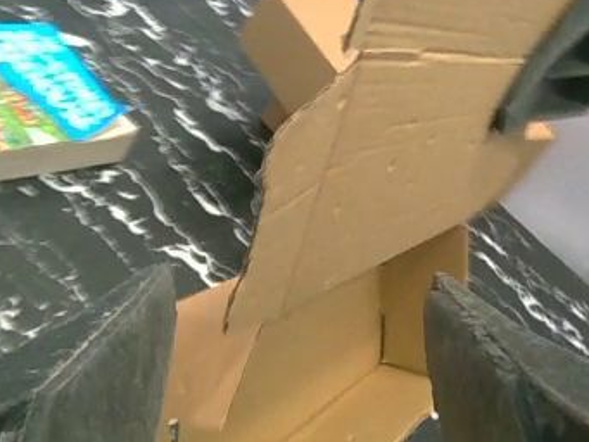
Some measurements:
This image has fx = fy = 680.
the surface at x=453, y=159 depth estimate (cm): 29.2
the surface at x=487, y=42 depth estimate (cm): 26.0
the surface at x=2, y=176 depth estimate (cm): 43.2
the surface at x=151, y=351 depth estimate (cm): 13.8
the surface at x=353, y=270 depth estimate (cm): 26.2
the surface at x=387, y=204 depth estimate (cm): 25.7
